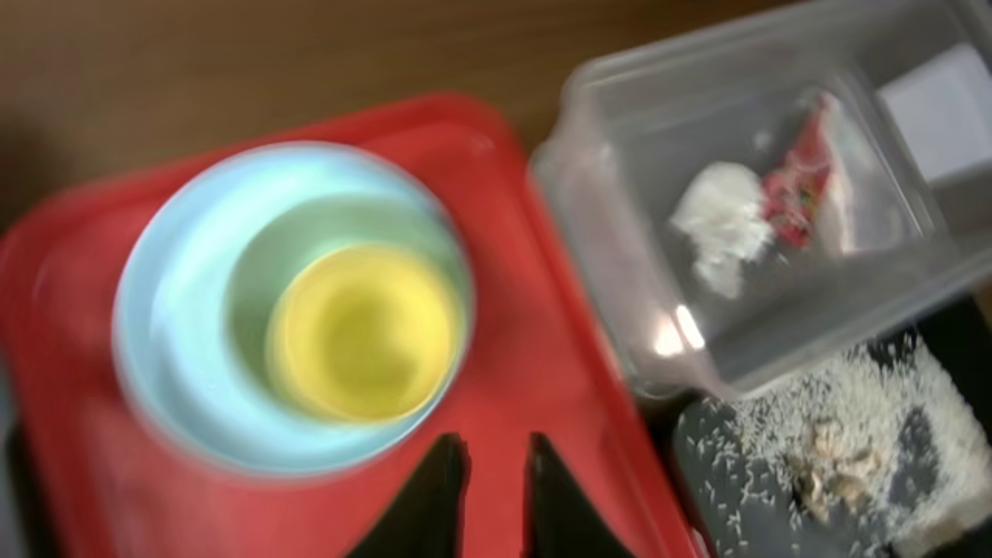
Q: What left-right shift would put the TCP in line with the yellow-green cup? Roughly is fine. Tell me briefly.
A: 56 millimeters left, roughly.
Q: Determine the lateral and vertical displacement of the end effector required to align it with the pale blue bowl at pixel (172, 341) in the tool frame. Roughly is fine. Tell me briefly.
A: You'd move 176 millimeters left and 77 millimeters down.
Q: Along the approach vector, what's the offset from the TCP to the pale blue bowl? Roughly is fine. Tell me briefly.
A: Something like 158 millimeters.
